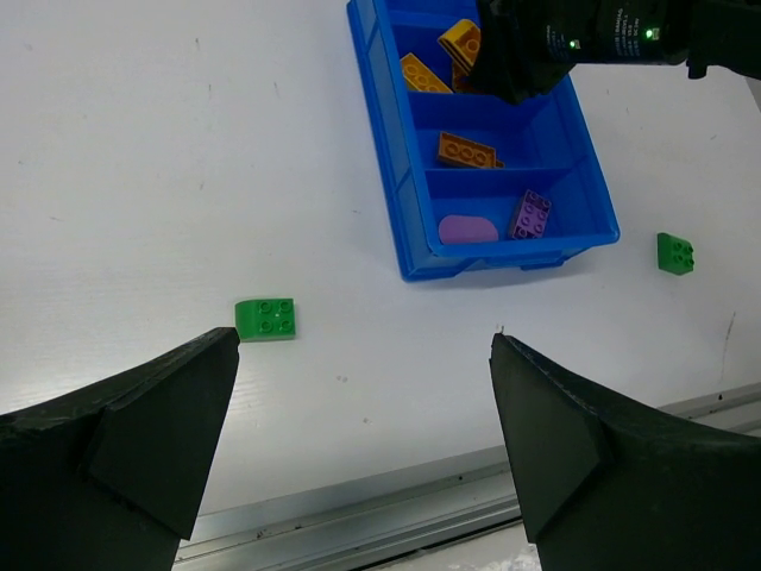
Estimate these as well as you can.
Relative to the end effector, the brown lego @ column 458, row 151 falls on the right.
In the gripper's forward direction, the gap from the tips to the green lego @ column 263, row 320 measures 138 millimeters.
In this image, the green lego @ column 263, row 320 sits on the gripper's left.
